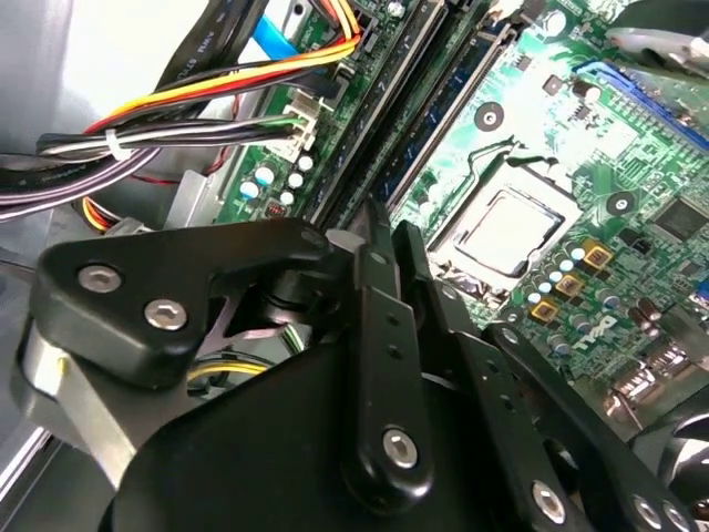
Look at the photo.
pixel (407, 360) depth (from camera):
3.3in
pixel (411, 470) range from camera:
2.4in
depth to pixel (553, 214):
7.7in
